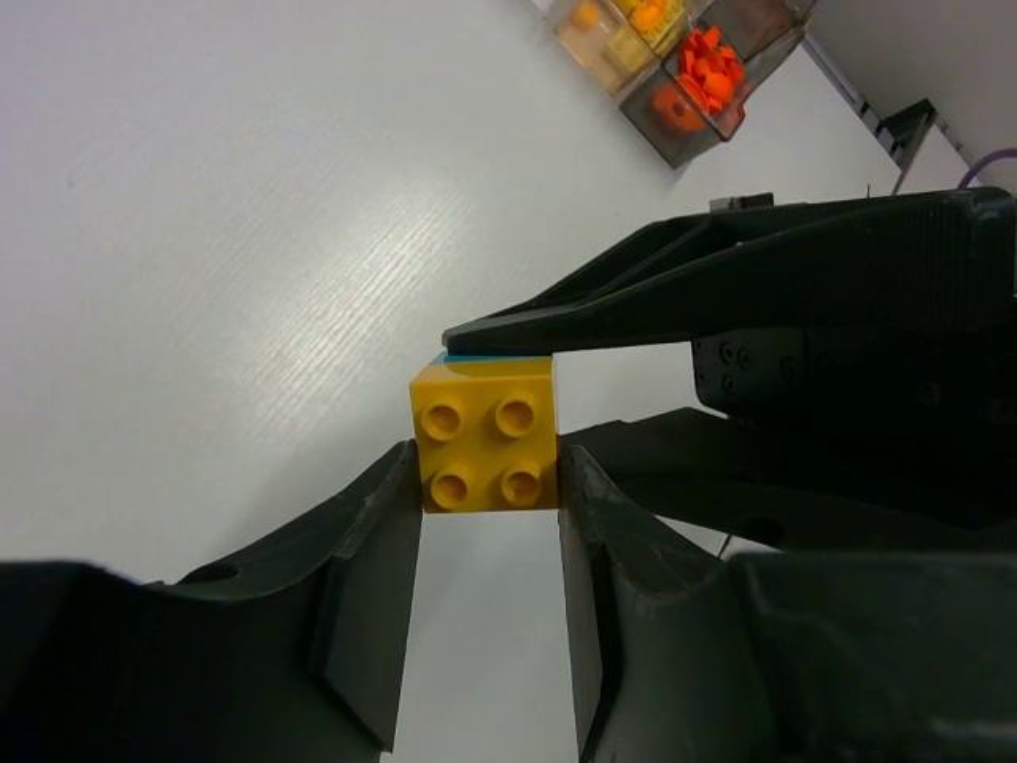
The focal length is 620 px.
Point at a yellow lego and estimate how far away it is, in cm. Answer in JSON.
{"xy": [485, 428], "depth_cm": 14.0}
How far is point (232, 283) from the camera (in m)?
0.378
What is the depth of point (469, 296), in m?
0.444
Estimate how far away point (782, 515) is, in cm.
14.3
